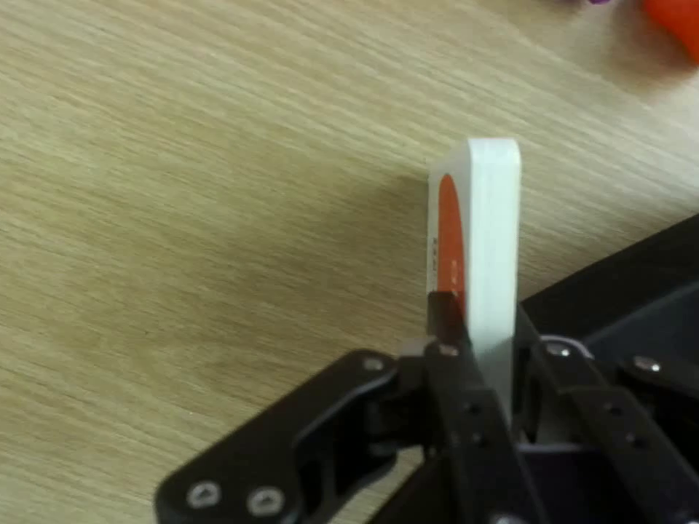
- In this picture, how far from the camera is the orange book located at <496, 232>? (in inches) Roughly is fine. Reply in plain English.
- Looking through the camera, the orange book located at <496, 232> is about 5 in away.
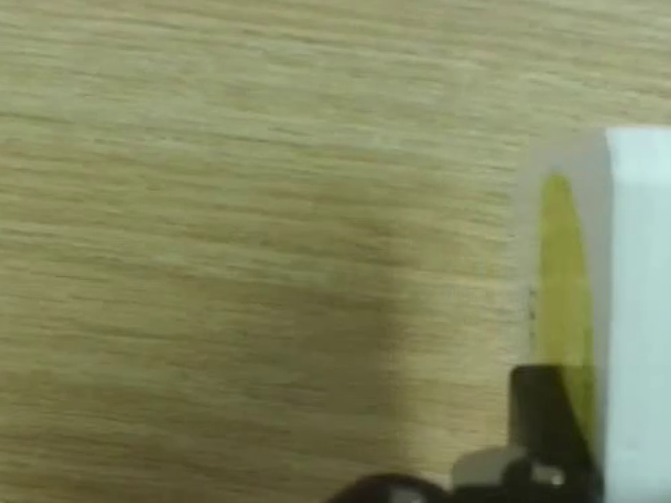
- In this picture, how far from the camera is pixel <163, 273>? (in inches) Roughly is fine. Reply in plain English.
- Looking through the camera, pixel <163, 273> is about 10 in away.
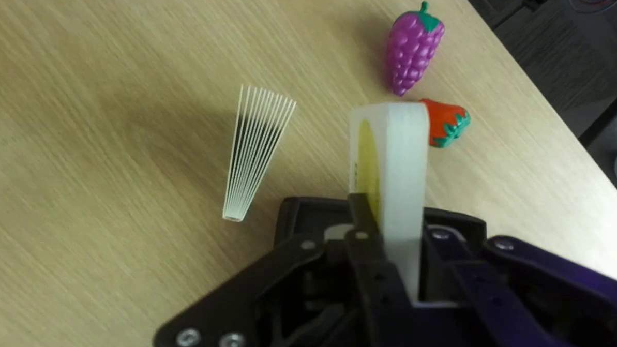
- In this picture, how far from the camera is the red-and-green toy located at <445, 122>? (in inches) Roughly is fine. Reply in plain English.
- Looking through the camera, the red-and-green toy located at <445, 122> is about 13 in away.
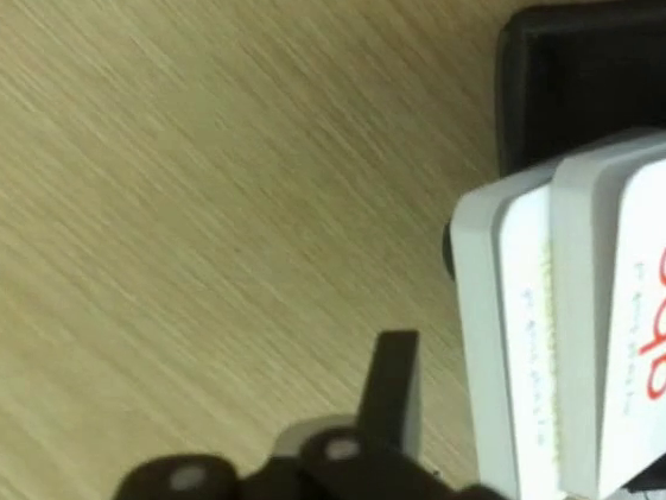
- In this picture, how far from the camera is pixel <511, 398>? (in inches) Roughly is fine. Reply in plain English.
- Looking through the camera, pixel <511, 398> is about 8 in away.
